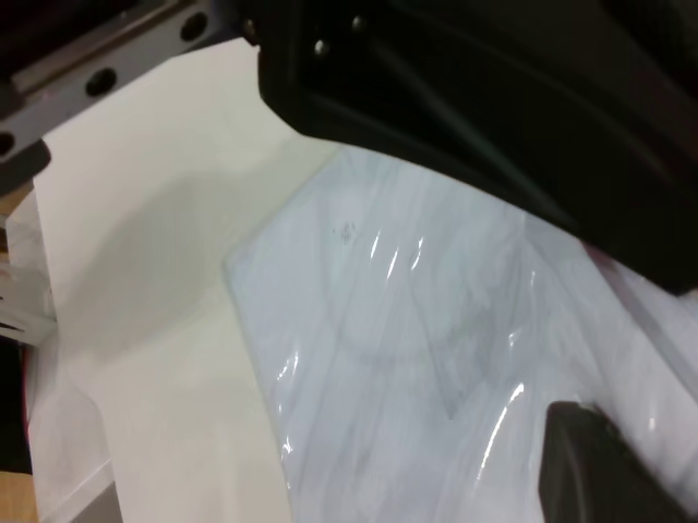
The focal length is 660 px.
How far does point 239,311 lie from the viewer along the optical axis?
375 mm

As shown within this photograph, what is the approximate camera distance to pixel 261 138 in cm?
42.0

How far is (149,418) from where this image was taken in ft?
1.28

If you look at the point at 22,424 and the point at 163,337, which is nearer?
the point at 163,337

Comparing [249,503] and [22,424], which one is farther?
[22,424]

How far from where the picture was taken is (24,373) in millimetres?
1110

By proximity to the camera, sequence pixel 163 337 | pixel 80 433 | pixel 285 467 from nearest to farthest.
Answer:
pixel 285 467
pixel 163 337
pixel 80 433

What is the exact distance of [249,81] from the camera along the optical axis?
17.73 inches

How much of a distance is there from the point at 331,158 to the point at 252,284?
8.4 cm

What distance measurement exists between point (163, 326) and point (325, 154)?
14.8cm

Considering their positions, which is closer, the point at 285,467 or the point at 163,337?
the point at 285,467

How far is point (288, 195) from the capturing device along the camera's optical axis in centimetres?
38.5

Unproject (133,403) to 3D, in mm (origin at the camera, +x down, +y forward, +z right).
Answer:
(83, 404, -127)

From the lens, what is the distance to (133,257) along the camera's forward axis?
46.0 cm

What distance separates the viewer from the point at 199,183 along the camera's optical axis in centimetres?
44.4

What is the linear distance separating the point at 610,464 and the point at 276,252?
28.6 centimetres

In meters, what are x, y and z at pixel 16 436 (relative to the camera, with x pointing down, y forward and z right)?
(0.268, 1.059, -0.516)

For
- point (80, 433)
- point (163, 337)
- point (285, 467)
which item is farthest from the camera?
point (80, 433)

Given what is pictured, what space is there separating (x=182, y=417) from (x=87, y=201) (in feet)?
0.76

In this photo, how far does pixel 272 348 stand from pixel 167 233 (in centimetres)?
14.4

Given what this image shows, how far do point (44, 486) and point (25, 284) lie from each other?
0.33 m

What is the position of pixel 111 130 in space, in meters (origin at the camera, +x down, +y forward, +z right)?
(-0.111, 0.542, -0.187)

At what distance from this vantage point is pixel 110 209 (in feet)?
1.64
